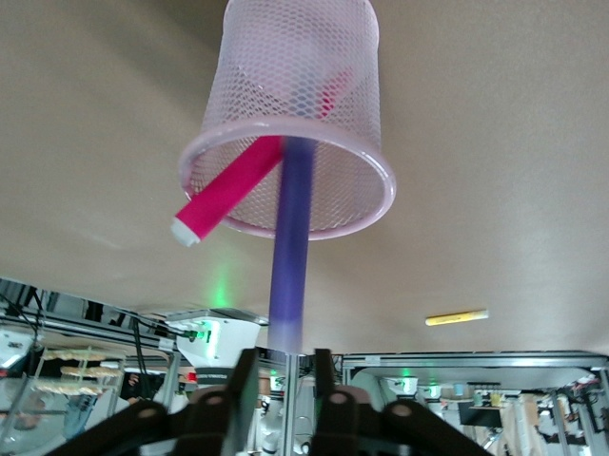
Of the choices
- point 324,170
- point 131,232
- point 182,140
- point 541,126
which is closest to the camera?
point 324,170

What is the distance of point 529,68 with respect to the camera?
205mm

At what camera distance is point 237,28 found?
0.496ft

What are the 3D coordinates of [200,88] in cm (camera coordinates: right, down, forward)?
(-6.7, -9.0, 23.0)

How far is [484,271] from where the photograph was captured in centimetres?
49.9

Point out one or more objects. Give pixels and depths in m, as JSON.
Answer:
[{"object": "purple pen", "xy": [291, 247], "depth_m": 0.143}, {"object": "magenta pen", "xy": [228, 190], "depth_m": 0.145}]

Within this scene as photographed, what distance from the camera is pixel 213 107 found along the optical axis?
144mm

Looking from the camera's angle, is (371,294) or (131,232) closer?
(131,232)

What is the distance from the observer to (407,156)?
282 mm

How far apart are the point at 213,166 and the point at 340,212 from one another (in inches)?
2.56

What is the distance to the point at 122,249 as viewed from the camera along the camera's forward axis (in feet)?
1.628

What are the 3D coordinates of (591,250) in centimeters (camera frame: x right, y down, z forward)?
(32.9, 2.1, 42.3)

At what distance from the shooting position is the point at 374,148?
0.135 metres

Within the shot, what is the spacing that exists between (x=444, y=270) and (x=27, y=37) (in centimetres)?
48.4

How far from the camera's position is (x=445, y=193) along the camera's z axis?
324mm

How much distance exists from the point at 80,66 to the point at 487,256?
44.5cm

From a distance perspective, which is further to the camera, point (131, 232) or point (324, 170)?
point (131, 232)

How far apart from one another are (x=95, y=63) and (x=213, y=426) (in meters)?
0.215
